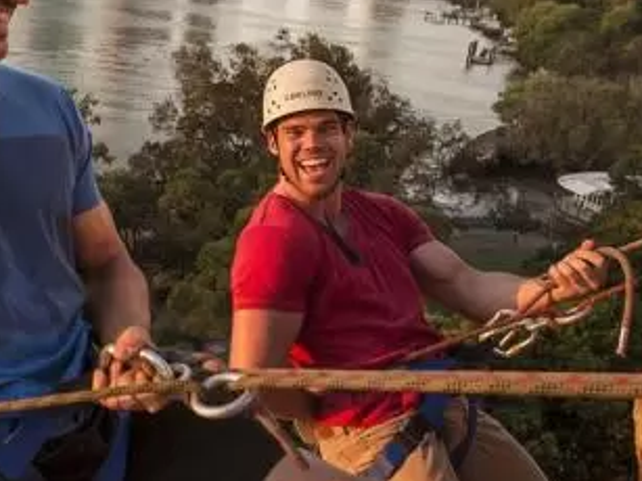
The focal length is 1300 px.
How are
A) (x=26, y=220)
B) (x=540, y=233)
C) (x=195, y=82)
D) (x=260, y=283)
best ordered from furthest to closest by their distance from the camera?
1. (x=540, y=233)
2. (x=195, y=82)
3. (x=260, y=283)
4. (x=26, y=220)

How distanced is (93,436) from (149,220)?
959 inches

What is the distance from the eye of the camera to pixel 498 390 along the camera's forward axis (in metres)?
2.08

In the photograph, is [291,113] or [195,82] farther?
[195,82]

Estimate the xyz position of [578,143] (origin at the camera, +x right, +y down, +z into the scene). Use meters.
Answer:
(8.13, -3.16, 46.57)

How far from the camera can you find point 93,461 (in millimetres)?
2603

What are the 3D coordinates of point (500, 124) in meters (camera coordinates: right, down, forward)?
(6.81, -4.57, 55.46)

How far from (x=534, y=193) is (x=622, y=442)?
29273mm

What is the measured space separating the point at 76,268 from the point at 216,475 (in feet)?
1.92

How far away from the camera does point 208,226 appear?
25875mm

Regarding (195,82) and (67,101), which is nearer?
(67,101)

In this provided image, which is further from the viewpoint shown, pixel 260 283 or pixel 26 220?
pixel 260 283

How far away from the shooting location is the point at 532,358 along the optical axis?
625 inches

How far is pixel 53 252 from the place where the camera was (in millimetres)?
2611

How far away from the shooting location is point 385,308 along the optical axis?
392 centimetres

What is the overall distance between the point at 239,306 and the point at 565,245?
1161 inches

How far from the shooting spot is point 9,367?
2.51 meters

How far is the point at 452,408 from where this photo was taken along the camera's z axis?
395 centimetres

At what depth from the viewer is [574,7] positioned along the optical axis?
229 feet

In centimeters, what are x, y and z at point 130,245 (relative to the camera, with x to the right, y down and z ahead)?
(-386, 9, 2674)

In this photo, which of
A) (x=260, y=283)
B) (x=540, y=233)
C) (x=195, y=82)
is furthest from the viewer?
(x=540, y=233)

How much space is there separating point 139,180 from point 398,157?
20.4 ft

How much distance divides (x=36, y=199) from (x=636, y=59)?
169ft
